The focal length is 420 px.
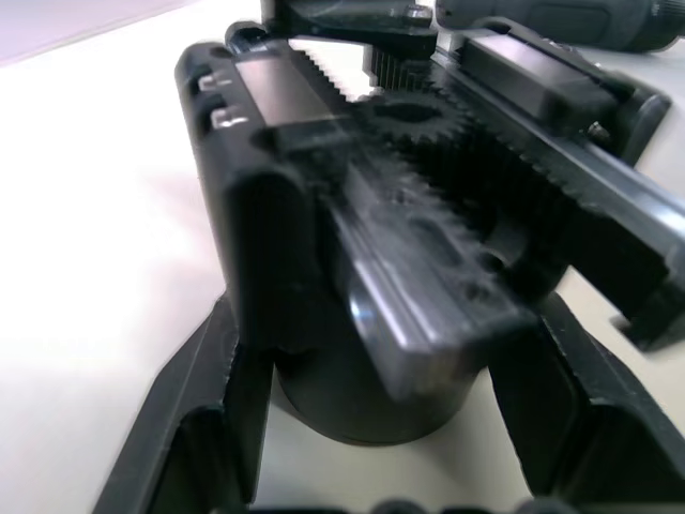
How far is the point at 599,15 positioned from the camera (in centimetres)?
28.7

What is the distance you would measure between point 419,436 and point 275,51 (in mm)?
78

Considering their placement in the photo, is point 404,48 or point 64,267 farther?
point 64,267

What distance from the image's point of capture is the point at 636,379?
61mm

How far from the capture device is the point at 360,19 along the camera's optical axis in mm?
69

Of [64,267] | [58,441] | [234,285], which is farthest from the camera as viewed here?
[64,267]

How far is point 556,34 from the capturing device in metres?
0.296

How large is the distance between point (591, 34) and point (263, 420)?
345 mm

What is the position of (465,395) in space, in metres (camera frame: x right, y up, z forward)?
(0.027, -0.031, 0.093)

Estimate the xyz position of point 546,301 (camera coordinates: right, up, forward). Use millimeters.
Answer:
(34, -8, 70)

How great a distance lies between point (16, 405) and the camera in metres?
0.083

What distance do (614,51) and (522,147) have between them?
327 millimetres

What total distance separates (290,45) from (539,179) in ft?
0.146

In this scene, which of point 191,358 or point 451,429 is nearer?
point 191,358

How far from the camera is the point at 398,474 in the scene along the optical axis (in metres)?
0.085

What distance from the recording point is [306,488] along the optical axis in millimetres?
83

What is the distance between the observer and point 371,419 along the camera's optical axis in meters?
0.079

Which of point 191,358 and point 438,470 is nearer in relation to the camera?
point 191,358

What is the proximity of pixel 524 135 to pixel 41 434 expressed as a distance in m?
0.100

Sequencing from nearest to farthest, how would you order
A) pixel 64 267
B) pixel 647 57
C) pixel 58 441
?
pixel 58 441
pixel 64 267
pixel 647 57

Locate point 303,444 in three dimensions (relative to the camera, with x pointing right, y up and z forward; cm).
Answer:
(-0.8, -4.0, 8.7)

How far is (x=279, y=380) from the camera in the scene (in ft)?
0.291

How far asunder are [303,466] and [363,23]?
3.32 inches
